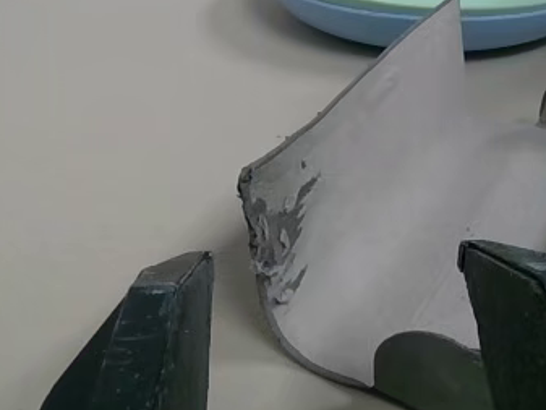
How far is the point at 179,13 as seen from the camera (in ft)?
1.213

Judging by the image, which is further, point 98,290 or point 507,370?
point 98,290

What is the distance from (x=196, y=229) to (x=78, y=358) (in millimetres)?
130

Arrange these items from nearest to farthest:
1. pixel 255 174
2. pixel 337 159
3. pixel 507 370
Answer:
pixel 507 370 < pixel 255 174 < pixel 337 159

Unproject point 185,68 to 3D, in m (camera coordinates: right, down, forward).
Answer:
(-0.042, -0.066, 0.307)

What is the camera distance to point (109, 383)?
2.64 inches

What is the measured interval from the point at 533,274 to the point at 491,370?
20mm

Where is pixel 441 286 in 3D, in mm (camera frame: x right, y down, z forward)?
(46, 22, 173)

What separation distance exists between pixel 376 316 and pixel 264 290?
3.4cm

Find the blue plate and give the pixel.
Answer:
(462, 28)

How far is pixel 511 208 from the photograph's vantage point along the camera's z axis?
206mm

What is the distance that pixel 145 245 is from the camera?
0.196m

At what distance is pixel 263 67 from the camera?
30.4 cm

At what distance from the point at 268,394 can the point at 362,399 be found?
0.022 meters

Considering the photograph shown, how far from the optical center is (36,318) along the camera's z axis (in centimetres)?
17.3

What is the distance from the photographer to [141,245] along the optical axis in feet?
0.642

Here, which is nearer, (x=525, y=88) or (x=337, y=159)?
(x=337, y=159)

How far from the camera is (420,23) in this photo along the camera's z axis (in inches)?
7.39
